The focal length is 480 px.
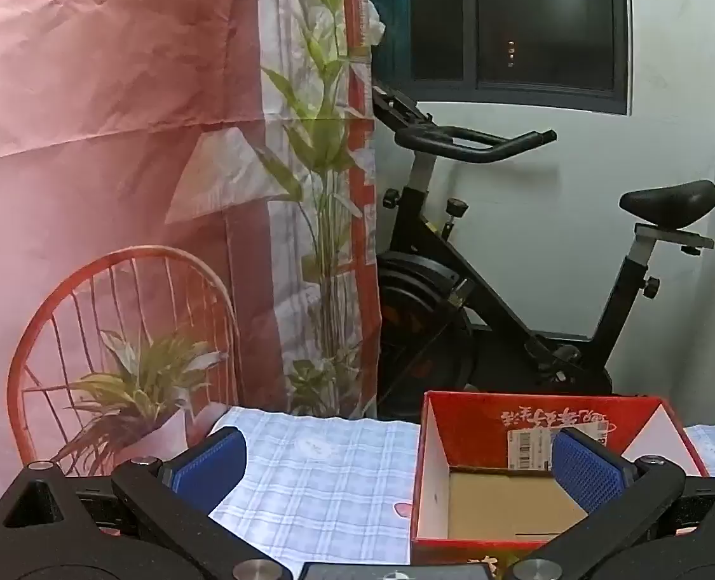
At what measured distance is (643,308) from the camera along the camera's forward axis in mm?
1261

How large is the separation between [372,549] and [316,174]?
0.672 metres

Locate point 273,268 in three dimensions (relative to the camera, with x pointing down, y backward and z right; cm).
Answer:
(-3.8, -82.8, -14.8)

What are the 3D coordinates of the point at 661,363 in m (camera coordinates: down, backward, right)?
(0.225, -1.281, 0.966)

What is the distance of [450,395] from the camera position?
0.541 m

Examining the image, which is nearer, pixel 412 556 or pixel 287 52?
pixel 412 556

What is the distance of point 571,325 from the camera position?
1.367 metres

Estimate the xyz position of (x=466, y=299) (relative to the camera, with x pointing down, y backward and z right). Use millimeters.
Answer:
(23, -1207, 281)

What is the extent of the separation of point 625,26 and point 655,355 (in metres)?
1.032

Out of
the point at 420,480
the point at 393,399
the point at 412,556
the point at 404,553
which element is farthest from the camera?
the point at 393,399

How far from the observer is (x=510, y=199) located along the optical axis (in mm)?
1353

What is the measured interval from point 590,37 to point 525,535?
4.572 ft

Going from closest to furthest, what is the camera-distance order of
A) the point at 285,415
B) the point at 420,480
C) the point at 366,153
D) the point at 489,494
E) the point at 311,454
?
the point at 420,480 → the point at 489,494 → the point at 311,454 → the point at 285,415 → the point at 366,153

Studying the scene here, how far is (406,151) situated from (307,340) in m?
0.613

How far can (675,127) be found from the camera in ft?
3.484

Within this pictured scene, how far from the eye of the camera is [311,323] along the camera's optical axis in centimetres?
96.6

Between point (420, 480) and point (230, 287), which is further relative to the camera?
point (230, 287)

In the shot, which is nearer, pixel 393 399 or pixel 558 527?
pixel 558 527

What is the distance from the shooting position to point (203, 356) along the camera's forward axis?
0.690 m

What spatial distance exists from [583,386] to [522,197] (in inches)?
22.75

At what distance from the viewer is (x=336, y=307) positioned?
40.99 inches

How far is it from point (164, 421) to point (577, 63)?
143.9cm

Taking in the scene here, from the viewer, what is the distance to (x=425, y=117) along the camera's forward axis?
1.195 m
